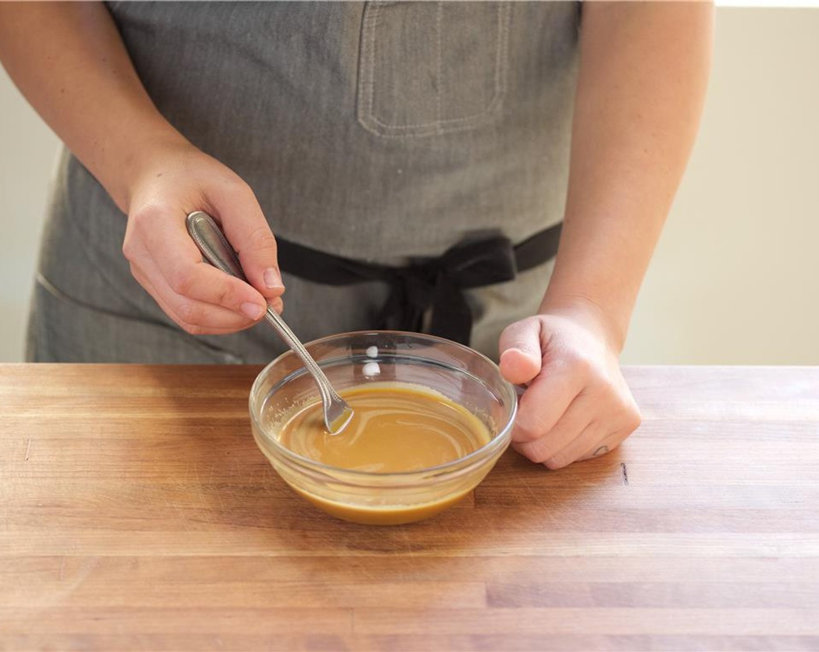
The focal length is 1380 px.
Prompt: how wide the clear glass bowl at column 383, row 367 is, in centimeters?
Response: 15.0 centimeters

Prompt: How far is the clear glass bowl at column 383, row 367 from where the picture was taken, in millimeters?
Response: 839 millimeters

